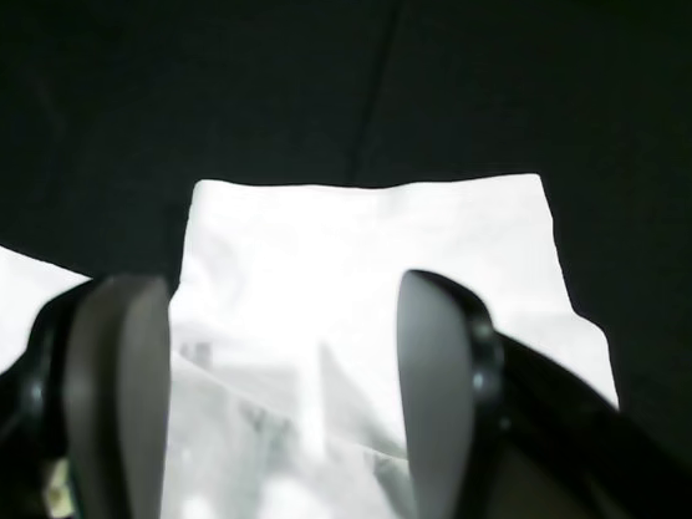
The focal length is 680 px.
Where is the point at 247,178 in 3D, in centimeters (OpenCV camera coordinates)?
(-4.5, -3.6, 30.9)

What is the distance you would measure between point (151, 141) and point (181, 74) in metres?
0.041

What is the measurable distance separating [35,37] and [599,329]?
290 mm

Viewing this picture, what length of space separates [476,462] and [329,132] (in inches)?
10.41

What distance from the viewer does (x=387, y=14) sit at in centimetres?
37.6

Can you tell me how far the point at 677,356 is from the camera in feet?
1.059

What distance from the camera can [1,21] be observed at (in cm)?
31.5

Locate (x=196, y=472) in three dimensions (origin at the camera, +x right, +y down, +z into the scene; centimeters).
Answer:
(-5.6, 7.9, 24.3)

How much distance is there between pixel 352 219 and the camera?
311 mm

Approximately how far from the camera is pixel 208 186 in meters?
0.301

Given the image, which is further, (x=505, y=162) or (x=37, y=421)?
(x=505, y=162)

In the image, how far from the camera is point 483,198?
335mm

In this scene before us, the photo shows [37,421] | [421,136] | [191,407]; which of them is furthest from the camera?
[421,136]

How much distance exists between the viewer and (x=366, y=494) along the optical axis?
0.255m

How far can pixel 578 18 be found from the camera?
1.345ft

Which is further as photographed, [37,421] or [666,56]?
[666,56]

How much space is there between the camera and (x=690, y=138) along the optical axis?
0.389 m

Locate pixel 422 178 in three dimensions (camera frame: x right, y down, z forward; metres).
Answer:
(0.035, -0.037, 0.334)

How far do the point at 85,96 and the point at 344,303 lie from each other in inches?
5.93

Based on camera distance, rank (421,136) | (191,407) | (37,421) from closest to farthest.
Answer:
(37,421)
(191,407)
(421,136)

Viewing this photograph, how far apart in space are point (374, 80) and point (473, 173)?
0.224 ft

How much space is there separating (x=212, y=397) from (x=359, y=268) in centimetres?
8.6
